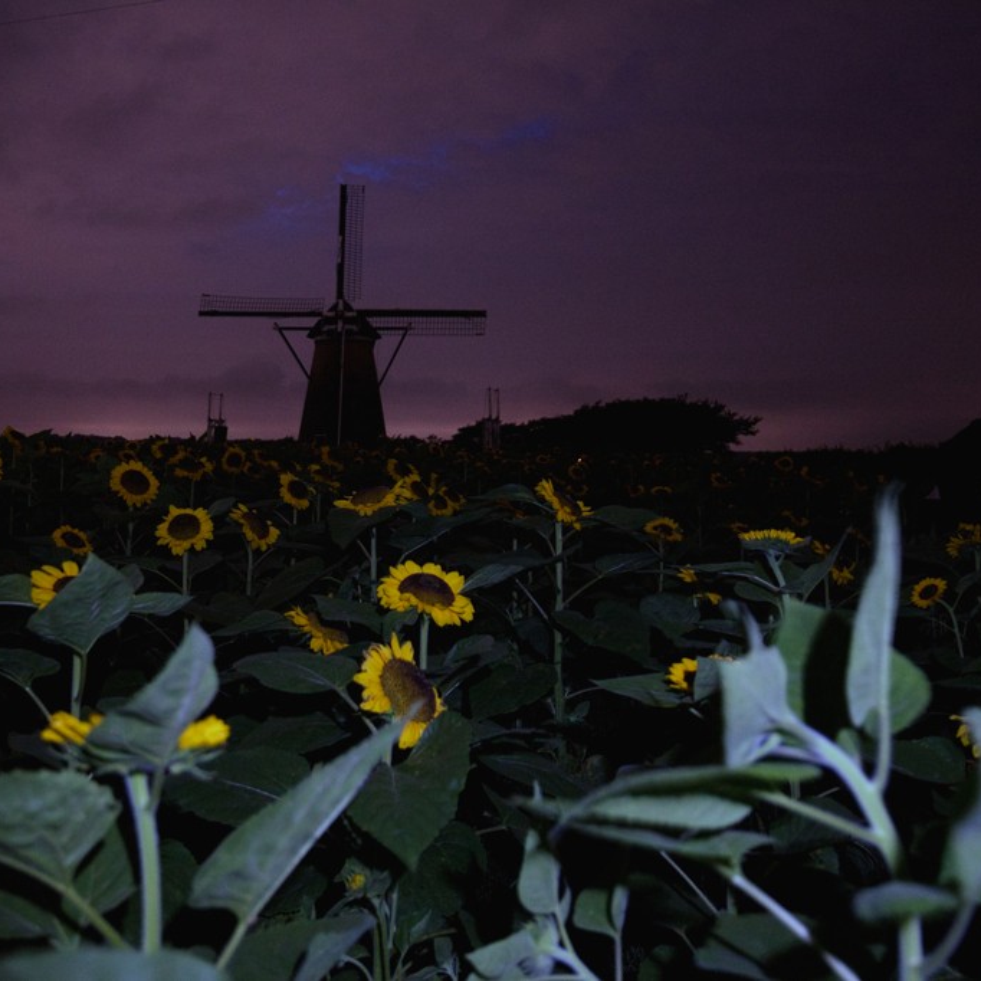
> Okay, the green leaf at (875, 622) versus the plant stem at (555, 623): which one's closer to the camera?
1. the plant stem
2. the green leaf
2.
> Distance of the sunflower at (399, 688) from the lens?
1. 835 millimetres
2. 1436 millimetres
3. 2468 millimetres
2.
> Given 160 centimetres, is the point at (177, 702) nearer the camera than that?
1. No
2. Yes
2.
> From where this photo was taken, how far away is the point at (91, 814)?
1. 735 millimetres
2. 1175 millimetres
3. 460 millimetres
1.
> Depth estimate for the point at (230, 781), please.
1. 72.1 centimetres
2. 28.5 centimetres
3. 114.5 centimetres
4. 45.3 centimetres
3.
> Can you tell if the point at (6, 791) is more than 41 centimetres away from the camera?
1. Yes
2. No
1.
